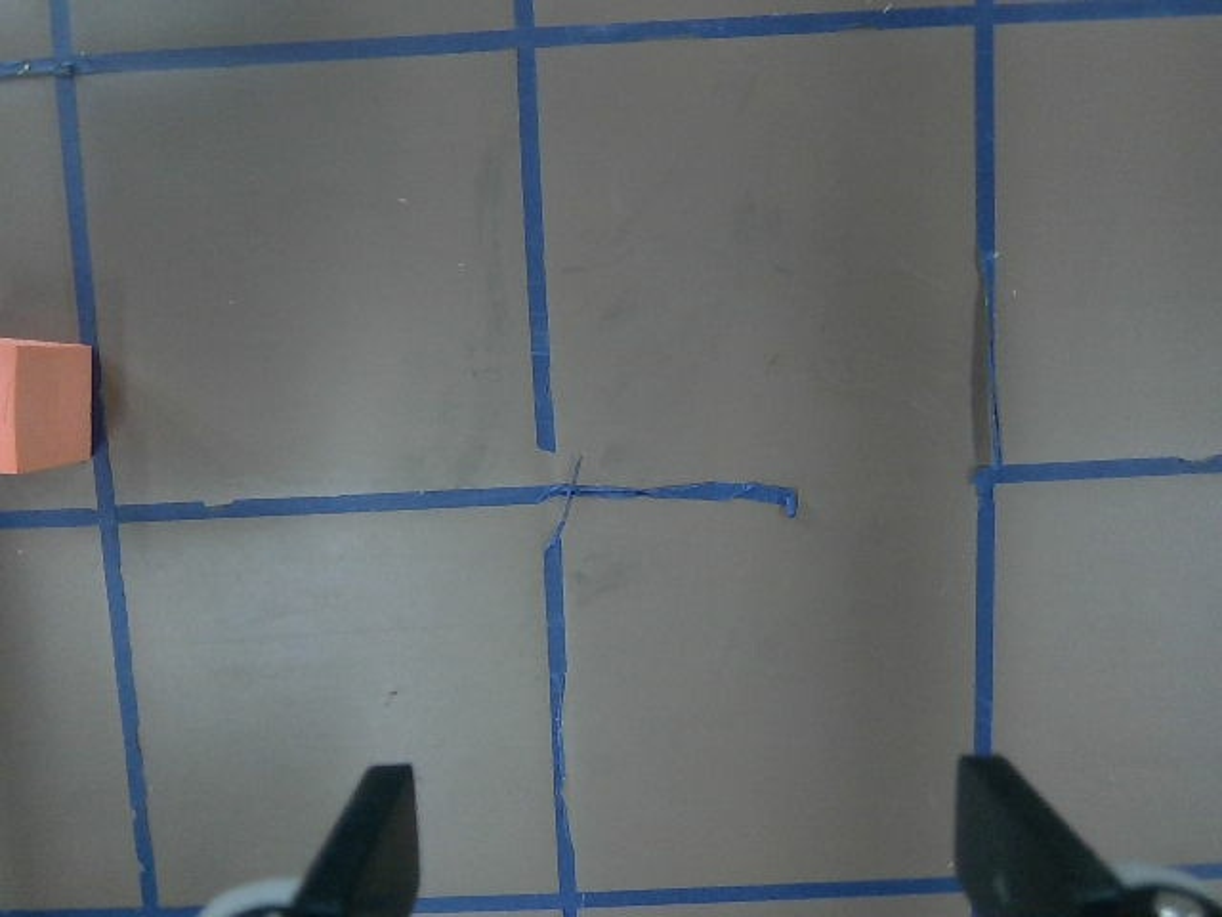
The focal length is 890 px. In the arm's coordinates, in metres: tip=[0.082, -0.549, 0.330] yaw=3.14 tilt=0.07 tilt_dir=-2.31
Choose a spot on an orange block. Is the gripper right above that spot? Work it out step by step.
Orange block: pixel (44, 377)
Where the gripper would land: (615, 535)
Offset right in the picture ≈ -0.282 m
Offset up in the picture ≈ 0.091 m
Picture right, in the arm's axes = (cos(yaw), sin(yaw)) = (cos(3.14), sin(3.14)) = (-1.000, 0.002)
Picture up, in the arm's axes = (-sin(yaw), cos(yaw)) = (-0.002, -1.000)
Move = offset right × picture right + offset up × picture up = -0.282 × (-1.000, 0.002) + 0.091 × (-0.002, -1.000) = (0.282, -0.092) m
New position = tip + move = (0.082, -0.549) + (0.282, -0.092) = (0.364, -0.641) m
Distance to move = √(0.282² + (-0.092)²) = 0.297 m
Lined up (within 0.02 m)? 0.297 ≥ 0.02, so no
